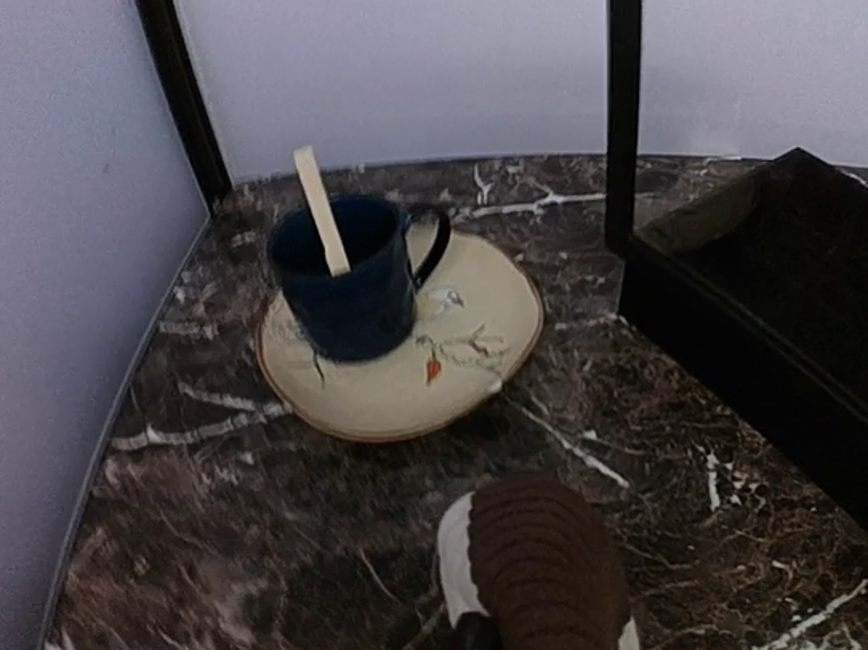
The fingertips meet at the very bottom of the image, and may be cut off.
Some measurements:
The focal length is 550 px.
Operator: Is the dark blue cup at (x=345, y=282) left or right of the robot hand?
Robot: Left
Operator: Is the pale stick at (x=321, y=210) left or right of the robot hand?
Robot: Left
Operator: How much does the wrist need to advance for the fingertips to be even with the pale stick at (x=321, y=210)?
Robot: 12 inches
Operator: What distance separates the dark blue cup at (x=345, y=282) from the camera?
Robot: 12 inches
